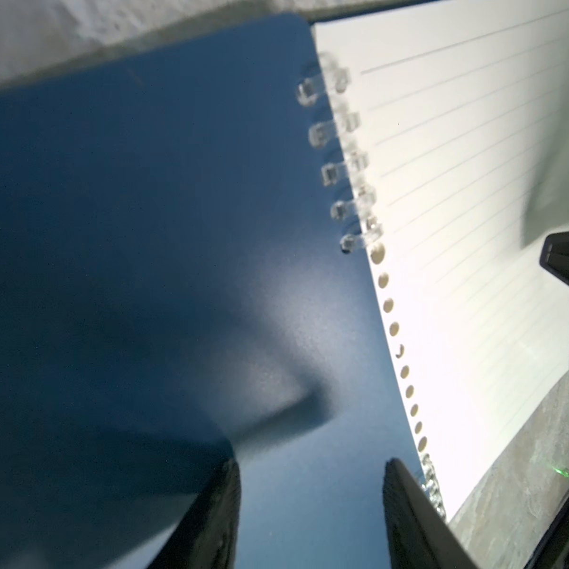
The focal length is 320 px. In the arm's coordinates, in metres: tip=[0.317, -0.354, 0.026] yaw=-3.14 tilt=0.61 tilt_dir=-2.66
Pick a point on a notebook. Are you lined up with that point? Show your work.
Notebook: at (125, 316)
Spot straight below the gripper: (286, 439)
Gap right in the picture ≈ -0.043 m
Gap up in the picture ≈ 0.047 m
Picture right, in the arm's axes = (cos(yaw), sin(yaw)) = (cos(-3.14), sin(-3.14)) = (-1.000, -0.002)
Picture up, in the arm's axes = (-sin(yaw), cos(yaw)) = (0.002, -1.000)
Move = gap right × picture right + gap up × picture up = -0.043 × (-1.000, -0.002) + 0.047 × (0.002, -1.000) = (0.043, -0.047) m
Target = tip + move = (0.317, -0.354) + (0.043, -0.047) = (0.360, -0.401) m
Distance to move = √(0.043² + (-0.047)²) = 0.064 m
Lined up (within 0.02 m)? 0.064 ≥ 0.02, so no
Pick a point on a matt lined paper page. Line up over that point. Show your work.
Matt lined paper page: at (460, 93)
Spot straight below the gripper: (286, 439)
Gap right in the picture ≈ 0.068 m
Gap up in the picture ≈ 0.110 m
Picture right, in the arm's axes = (cos(yaw), sin(yaw)) = (cos(-3.14), sin(-3.14)) = (-1.000, -0.002)
Picture up, in the arm's axes = (-sin(yaw), cos(yaw)) = (0.002, -1.000)
Move = gap right × picture right + gap up × picture up = 0.068 × (-1.000, -0.002) + 0.110 × (0.002, -1.000) = (-0.068, -0.110) m
Target = tip + move = (0.317, -0.354) + (-0.068, -0.110) = (0.249, -0.464) m
Distance to move = √((-0.068)² + (-0.110)²) = 0.129 m
Lined up before moving (within 0.02 m)? 0.129 ≥ 0.02, so no
